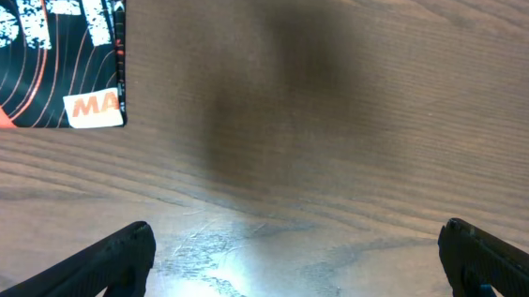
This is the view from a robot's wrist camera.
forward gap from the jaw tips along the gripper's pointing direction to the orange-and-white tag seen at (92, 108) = 0.117 metres
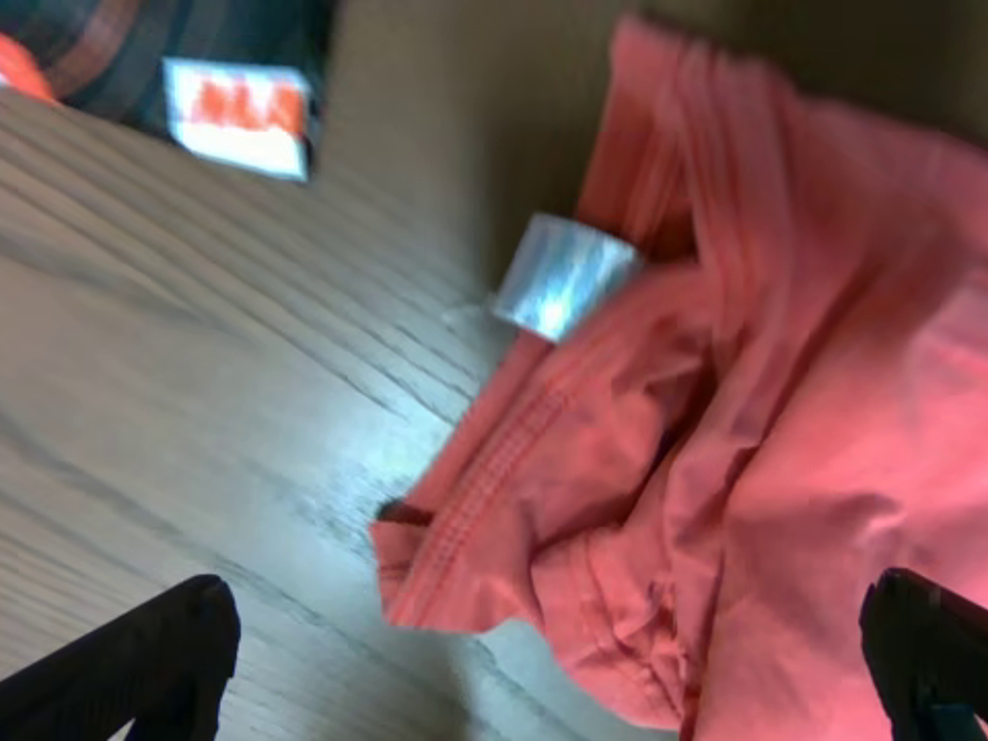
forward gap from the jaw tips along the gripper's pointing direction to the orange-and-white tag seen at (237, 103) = 0.111 metres
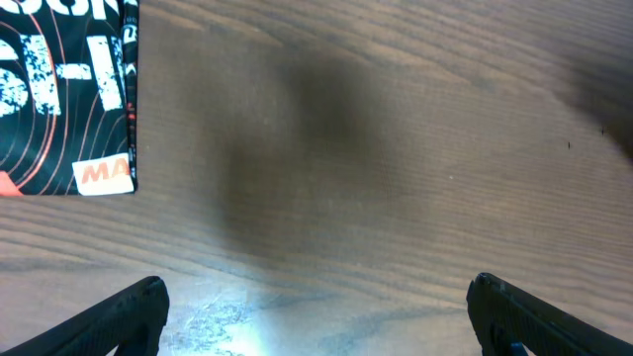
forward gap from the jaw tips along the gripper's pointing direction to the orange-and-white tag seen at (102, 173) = 0.116 metres
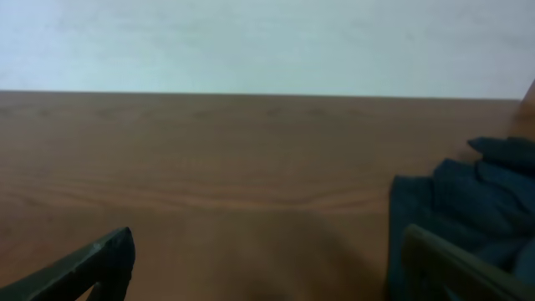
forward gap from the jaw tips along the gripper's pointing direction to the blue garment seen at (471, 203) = 0.167 metres
